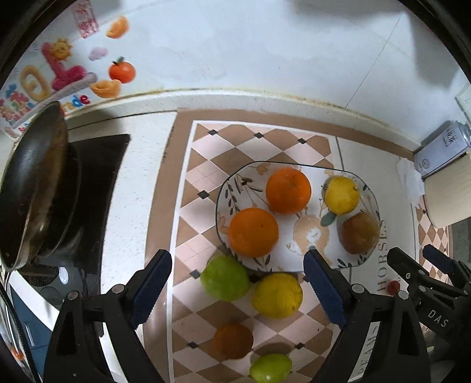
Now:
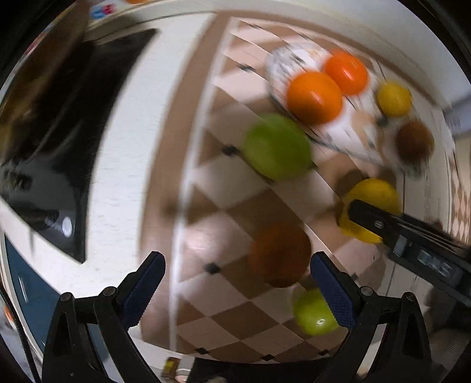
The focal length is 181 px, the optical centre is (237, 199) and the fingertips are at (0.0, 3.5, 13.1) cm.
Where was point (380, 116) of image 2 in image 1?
[327, 214]
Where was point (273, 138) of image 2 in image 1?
[218, 279]
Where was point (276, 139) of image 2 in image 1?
[220, 280]
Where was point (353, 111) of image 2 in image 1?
[298, 222]
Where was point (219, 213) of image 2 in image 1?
[193, 315]
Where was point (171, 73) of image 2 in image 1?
[143, 199]
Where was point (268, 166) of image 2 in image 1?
[217, 295]
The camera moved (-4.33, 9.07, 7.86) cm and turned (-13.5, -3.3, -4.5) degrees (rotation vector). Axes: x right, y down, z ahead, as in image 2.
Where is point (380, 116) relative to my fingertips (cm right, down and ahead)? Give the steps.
In image 1: (327, 214)
Lens distortion: too large to triangulate
Depth ≈ 17.5 cm
Right of the camera ≈ 20.3 cm
Down from the camera ≈ -11.8 cm
From the fingertips = (right, down, depth) − fingertips = (20.3, -11.8, 17.5) − (0.0, 3.5, 13.1) = (20.3, -15.3, 4.4) cm
Would the fingertips close on that exact spot? no
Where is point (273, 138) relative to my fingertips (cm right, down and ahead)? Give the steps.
In image 1: (218, 279)
Lens distortion: too large to triangulate
Depth ≈ 12.5 cm
Right of the camera ≈ 2.6 cm
Down from the camera ≈ -4.4 cm
From the fingertips = (right, down, depth) − fingertips = (2.6, -4.4, 12.5) − (0.0, 3.5, 13.1) = (2.6, -7.9, -0.6) cm
Would the fingertips close on that exact spot? no
